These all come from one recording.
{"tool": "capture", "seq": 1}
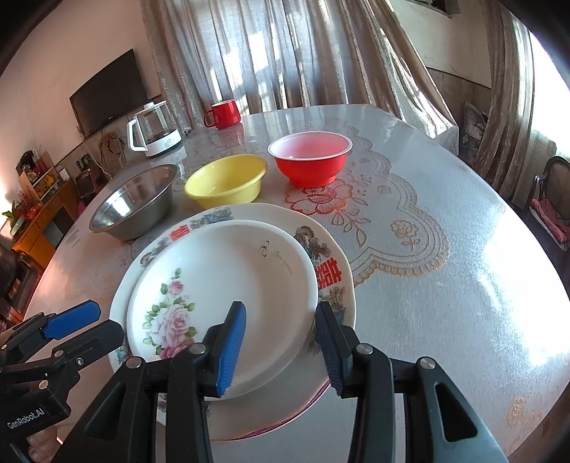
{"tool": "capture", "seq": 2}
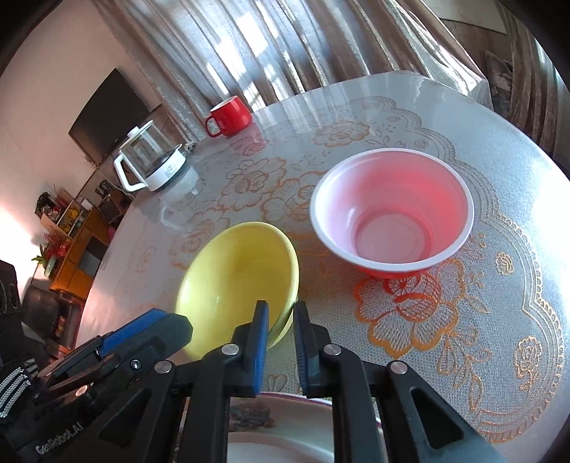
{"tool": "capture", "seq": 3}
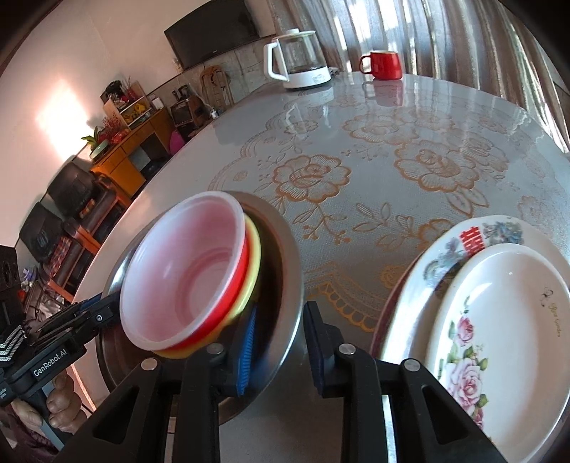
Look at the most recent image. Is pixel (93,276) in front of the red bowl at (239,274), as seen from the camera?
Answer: no
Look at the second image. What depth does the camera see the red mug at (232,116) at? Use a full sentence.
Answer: The red mug at (232,116) lies at roughly 46 cm from the camera.
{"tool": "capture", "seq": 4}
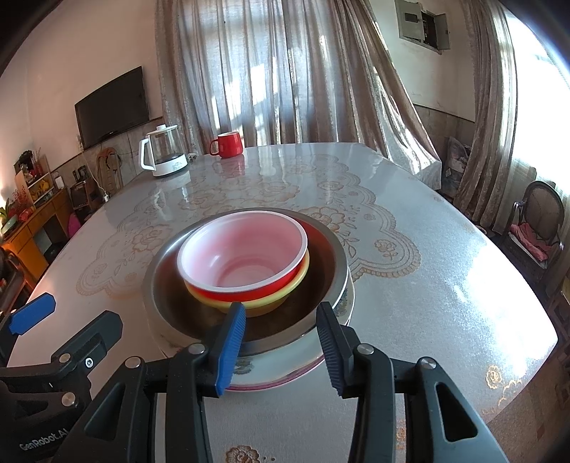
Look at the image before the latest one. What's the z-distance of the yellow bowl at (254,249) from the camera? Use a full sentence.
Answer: The camera sees the yellow bowl at (254,249) at a depth of 11 cm.
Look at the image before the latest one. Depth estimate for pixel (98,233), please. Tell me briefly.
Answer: The z-distance from the camera to pixel (98,233) is 188 cm.
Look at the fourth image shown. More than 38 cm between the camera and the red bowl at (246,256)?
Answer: no
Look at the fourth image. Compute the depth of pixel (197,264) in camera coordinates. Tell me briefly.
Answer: The z-distance from the camera to pixel (197,264) is 20 cm.
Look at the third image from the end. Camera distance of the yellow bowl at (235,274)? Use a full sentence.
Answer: Measured from the camera, the yellow bowl at (235,274) is 19 cm away.
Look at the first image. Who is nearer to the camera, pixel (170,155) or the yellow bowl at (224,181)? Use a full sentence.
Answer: Between pixel (170,155) and the yellow bowl at (224,181), the one closer to the camera is the yellow bowl at (224,181).
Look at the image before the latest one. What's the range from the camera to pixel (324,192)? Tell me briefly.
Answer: The camera's distance to pixel (324,192) comes out to 21 cm.
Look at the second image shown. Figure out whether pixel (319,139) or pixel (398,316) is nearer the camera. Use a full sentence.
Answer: Looking at pixel (398,316) and pixel (319,139), the camera sits closer to pixel (398,316).
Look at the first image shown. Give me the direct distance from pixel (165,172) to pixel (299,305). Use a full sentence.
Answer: In the real scene, pixel (165,172) and pixel (299,305) are separated by 32 cm, point to point.
